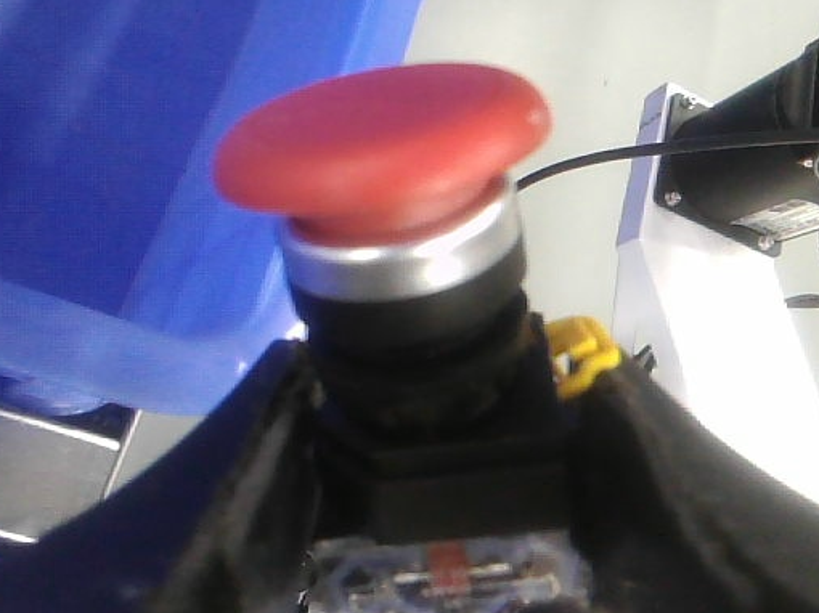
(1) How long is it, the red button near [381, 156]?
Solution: Estimated 1.5in.
